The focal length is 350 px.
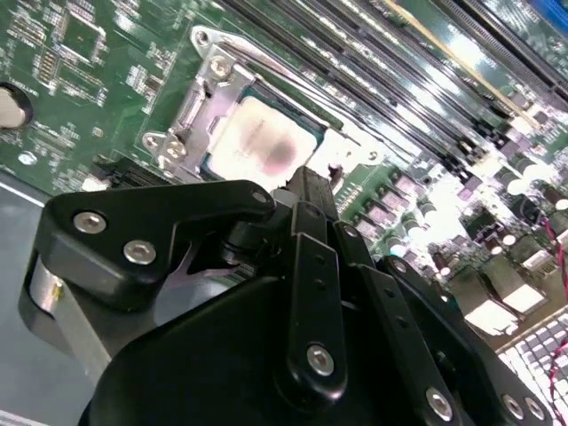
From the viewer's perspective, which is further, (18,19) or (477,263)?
(477,263)

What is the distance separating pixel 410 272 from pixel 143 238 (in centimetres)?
8.6

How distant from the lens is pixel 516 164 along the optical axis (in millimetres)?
171

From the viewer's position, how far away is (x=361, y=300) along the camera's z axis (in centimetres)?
9.2

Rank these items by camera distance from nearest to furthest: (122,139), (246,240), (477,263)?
(246,240), (122,139), (477,263)

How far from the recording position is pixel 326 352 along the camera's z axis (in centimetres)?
6.5

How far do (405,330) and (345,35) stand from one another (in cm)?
11.8

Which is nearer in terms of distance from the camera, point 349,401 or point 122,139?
point 349,401

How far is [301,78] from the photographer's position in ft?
0.51

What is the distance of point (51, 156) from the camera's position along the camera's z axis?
0.18m

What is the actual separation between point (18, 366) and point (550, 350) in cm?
35.6

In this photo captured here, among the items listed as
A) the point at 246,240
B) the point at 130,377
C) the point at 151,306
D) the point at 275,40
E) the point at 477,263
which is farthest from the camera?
the point at 477,263

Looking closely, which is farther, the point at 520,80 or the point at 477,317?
the point at 477,317

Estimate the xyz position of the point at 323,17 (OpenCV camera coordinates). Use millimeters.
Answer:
(17, -78, 141)

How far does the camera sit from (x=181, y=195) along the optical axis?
9.4 centimetres

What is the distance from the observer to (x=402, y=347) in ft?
0.24

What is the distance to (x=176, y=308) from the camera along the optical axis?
0.19 meters

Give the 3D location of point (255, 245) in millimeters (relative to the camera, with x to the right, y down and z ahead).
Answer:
(-8, 11, 110)

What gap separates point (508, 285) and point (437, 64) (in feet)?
0.39

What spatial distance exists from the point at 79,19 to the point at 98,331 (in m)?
0.14

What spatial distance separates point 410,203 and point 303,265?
0.12 meters

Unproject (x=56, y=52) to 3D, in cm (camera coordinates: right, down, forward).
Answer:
(-10.1, -7.1, 15.6)

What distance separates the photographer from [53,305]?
73 mm
